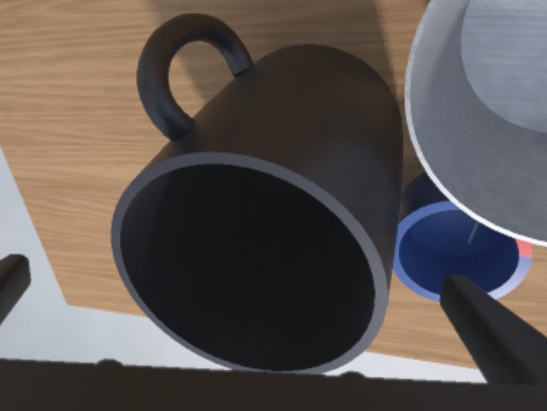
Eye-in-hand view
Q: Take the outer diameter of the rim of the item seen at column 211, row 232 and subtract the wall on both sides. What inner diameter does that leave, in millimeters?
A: 85 mm.
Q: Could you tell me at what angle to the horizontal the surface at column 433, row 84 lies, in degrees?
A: 74 deg.
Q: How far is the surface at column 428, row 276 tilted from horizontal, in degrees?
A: 89 deg.
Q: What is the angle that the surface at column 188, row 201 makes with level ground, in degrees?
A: 89 deg.
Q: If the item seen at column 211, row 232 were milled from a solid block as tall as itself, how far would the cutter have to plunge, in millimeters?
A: 102 mm.
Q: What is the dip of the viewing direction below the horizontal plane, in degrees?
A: 53 deg.
